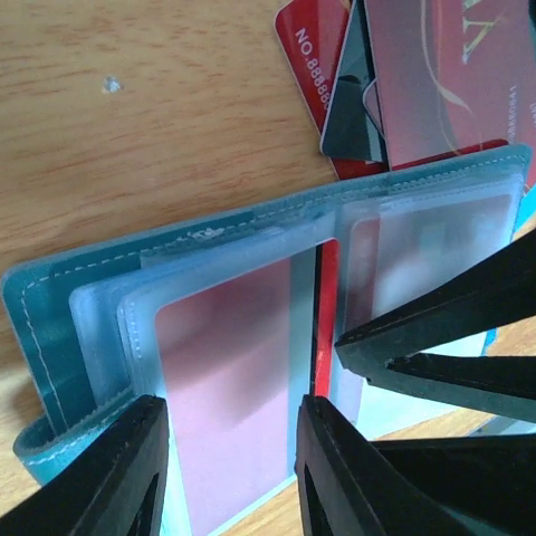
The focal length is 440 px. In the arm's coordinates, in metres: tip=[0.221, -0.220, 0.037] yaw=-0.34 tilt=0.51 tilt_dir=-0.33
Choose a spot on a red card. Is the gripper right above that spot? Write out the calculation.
Red card: at (312, 27)
Where the gripper would land: (207, 384)
Error right in the image ≈ 0.034 m
Error up in the image ≈ 0.078 m
Image right, in the arm's axes = (cos(yaw), sin(yaw)) = (cos(-0.34), sin(-0.34)) = (0.943, -0.333)
Image up, in the arm's axes = (-sin(yaw), cos(yaw)) = (0.333, 0.943)
Move = error right * image right + error up * image up = 0.034 * (0.943, -0.333) + 0.078 * (0.333, 0.943) = (0.058, 0.062) m
Goal = tip + move = (0.221, -0.220) + (0.058, 0.062) = (0.279, -0.158) m
Length of the move = sqrt(0.058^2 + 0.062^2) = 0.085 m
Lined up (within 0.02 m)? 0.085 >= 0.02, so no
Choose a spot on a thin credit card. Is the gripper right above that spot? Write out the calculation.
Thin credit card: at (351, 136)
Where the gripper would land: (207, 384)
Error right in the image ≈ 0.049 m
Error up in the image ≈ 0.052 m
Image right, in the arm's axes = (cos(yaw), sin(yaw)) = (cos(-0.34), sin(-0.34)) = (0.943, -0.333)
Image up, in the arm's axes = (-sin(yaw), cos(yaw)) = (0.333, 0.943)
Move = error right * image right + error up * image up = 0.049 * (0.943, -0.333) + 0.052 * (0.333, 0.943) = (0.064, 0.033) m
Goal = tip + move = (0.221, -0.220) + (0.064, 0.033) = (0.285, -0.187) m
Length of the move = sqrt(0.064^2 + 0.033^2) = 0.072 m
Lined up (within 0.02 m)? 0.072 >= 0.02, so no
